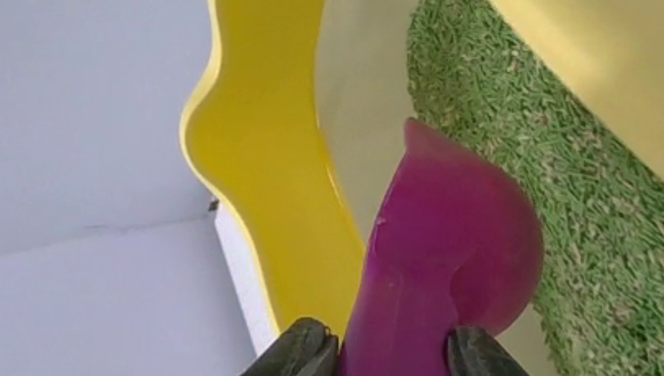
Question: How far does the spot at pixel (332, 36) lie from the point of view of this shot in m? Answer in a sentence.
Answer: The distance between the lens and the spot at pixel (332, 36) is 0.383 meters.

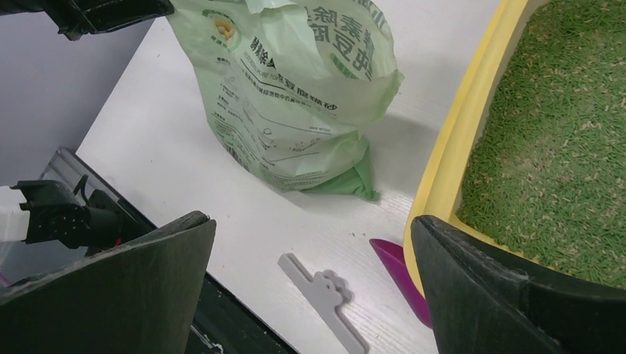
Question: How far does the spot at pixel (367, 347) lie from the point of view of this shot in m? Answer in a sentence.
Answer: The distance between the lens and the spot at pixel (367, 347) is 0.374 meters.

